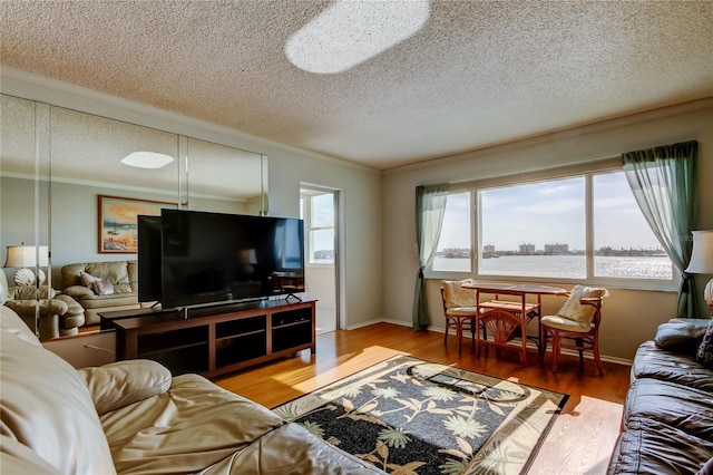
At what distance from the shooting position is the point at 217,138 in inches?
142

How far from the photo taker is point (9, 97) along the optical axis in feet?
7.97

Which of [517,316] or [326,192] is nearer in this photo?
[517,316]

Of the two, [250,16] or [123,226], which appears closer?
[250,16]

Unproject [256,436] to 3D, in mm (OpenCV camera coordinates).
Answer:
(-391, 779, 1298)

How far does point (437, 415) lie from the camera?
2.37m

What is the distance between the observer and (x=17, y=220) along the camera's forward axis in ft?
7.98

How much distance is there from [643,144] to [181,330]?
4876 mm

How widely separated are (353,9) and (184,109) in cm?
207

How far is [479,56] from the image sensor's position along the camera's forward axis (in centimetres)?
230

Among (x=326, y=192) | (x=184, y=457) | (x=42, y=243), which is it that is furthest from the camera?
(x=326, y=192)

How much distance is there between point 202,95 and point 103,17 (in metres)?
0.97

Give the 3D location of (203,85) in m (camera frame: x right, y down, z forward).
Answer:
(-1.23, -1.22, 2.66)

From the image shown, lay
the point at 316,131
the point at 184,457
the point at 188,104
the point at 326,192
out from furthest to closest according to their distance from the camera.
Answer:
the point at 326,192
the point at 316,131
the point at 188,104
the point at 184,457

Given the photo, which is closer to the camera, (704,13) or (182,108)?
(704,13)

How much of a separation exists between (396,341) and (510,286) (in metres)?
1.56

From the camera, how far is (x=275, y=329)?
3.62m

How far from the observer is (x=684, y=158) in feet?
10.1

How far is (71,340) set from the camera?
2.66 meters

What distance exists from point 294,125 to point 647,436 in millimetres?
3491

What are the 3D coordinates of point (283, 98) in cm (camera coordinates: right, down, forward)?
(-64, -122, 292)

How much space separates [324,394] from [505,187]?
3.36 metres

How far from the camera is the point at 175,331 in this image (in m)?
3.07
